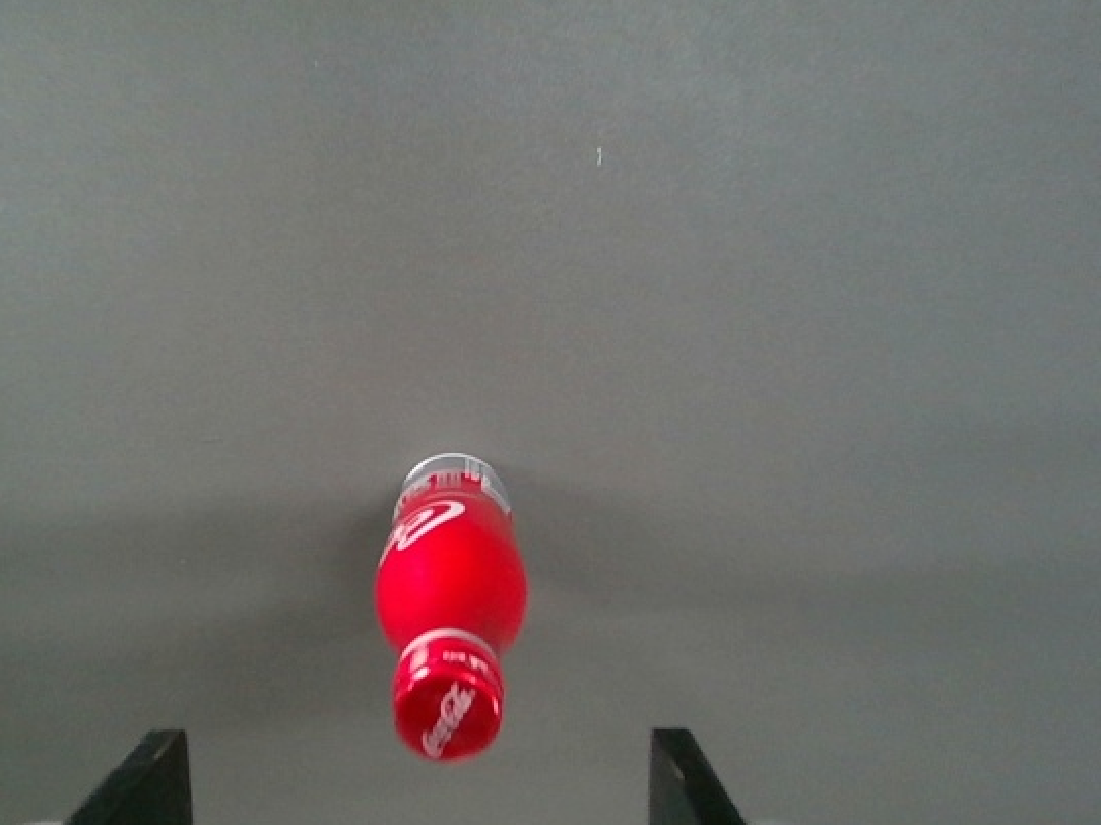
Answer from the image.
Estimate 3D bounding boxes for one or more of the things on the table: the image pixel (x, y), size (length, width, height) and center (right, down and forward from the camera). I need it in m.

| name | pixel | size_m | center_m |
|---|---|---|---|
| red bottle | [451, 576] | [0.044, 0.040, 0.176] | [-0.033, 0.046, 0.265] |

